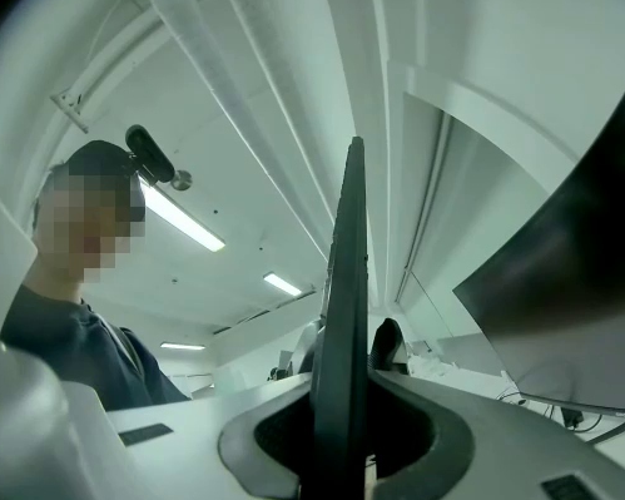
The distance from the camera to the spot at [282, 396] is 6.8 cm.
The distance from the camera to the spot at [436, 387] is 6.0 cm.
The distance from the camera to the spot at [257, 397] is 6.6 cm.
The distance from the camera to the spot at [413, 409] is 4.9 cm.
